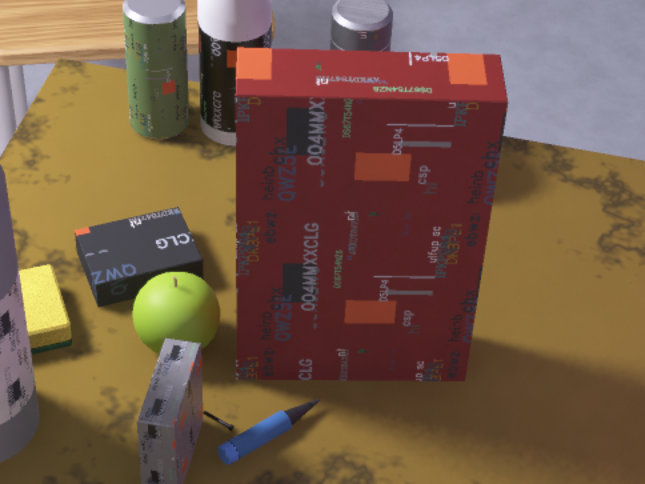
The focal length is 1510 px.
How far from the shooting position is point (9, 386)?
1061 millimetres

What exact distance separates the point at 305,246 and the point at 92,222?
286mm

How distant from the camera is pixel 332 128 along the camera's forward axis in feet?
3.260

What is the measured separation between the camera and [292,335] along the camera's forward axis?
113.2 cm

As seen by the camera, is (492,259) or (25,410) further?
(492,259)

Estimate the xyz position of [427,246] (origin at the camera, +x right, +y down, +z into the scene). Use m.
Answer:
(0.074, 0.003, 1.070)

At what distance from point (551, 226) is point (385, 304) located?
25.4cm

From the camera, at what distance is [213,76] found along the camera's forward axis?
51.91 inches

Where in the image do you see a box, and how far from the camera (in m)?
[171,420], 1.027 m

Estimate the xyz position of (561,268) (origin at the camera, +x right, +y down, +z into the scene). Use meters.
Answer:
(0.202, 0.023, 1.268)

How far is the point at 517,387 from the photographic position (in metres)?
1.171

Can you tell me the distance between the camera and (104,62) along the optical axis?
9.634 feet

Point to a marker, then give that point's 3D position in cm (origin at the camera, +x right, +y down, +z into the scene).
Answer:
[261,432], at (-4.4, 14.0, 111.2)

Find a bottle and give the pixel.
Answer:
(228, 28)

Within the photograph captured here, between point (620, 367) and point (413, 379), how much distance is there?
0.167 m

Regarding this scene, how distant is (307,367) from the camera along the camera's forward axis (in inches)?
45.58

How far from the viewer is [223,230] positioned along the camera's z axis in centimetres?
128.7

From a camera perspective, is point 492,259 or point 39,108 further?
point 39,108

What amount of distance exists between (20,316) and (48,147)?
0.342 m

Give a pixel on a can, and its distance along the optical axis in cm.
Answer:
(156, 62), 130.3 cm
